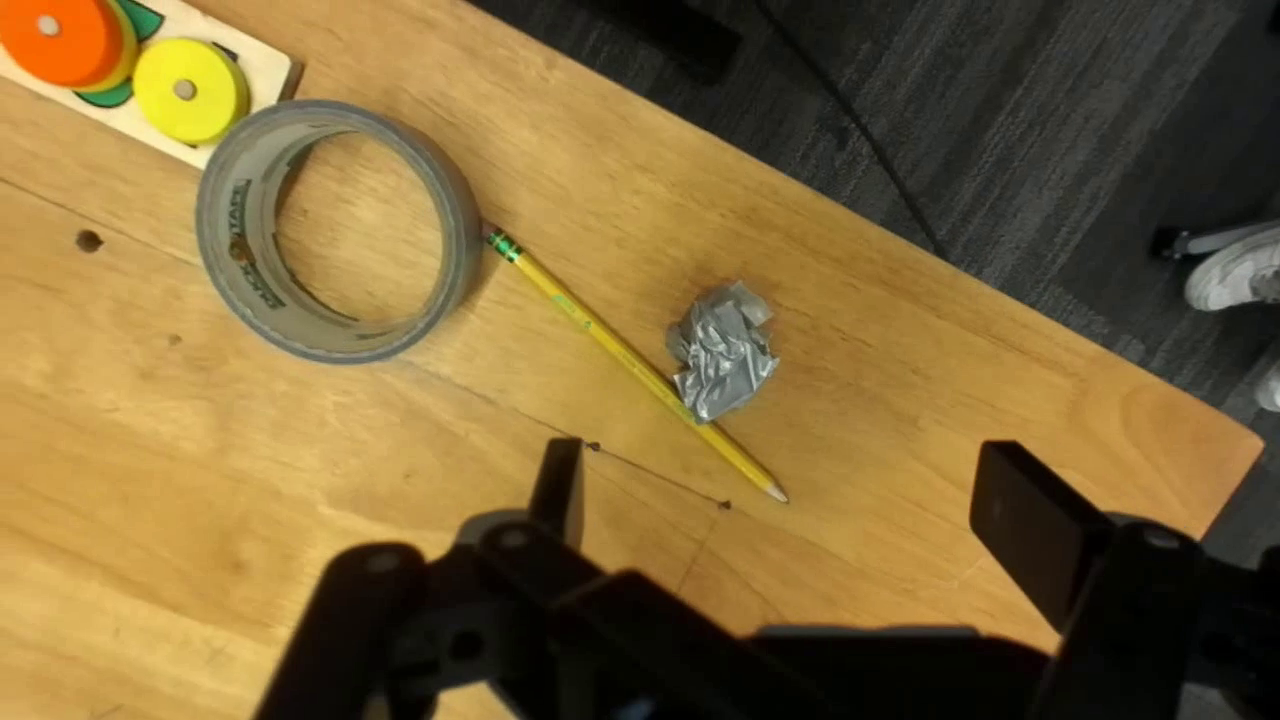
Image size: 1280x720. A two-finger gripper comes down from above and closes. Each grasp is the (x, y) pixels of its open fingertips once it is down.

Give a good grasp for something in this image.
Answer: [[314, 76], [340, 167]]

